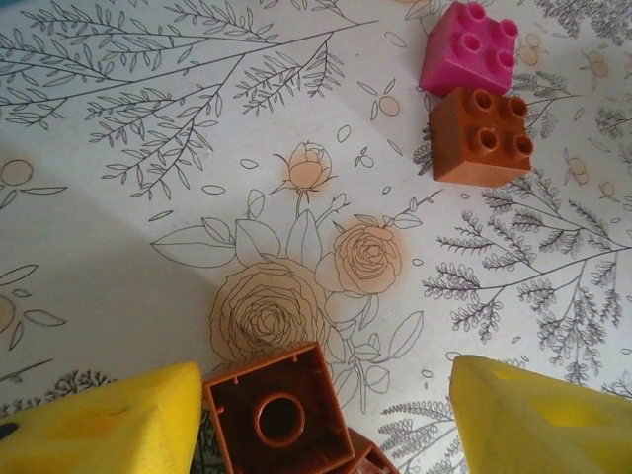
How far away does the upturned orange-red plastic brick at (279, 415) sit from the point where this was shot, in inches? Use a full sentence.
Relative to the camera, the upturned orange-red plastic brick at (279, 415) sits at a depth of 4.2 in.
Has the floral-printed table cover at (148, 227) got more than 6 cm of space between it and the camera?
yes
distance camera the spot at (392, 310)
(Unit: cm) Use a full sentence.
In this image, the depth of the spot at (392, 310) is roughly 13.8 cm.
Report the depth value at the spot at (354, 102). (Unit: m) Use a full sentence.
Looking through the camera, the spot at (354, 102) is about 0.154 m away.
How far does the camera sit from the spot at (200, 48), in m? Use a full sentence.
The spot at (200, 48) appears at a camera distance of 0.140 m.
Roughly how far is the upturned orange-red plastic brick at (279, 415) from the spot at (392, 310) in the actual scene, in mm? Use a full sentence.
Taking depth into account, the upturned orange-red plastic brick at (279, 415) and the spot at (392, 310) are 54 mm apart.
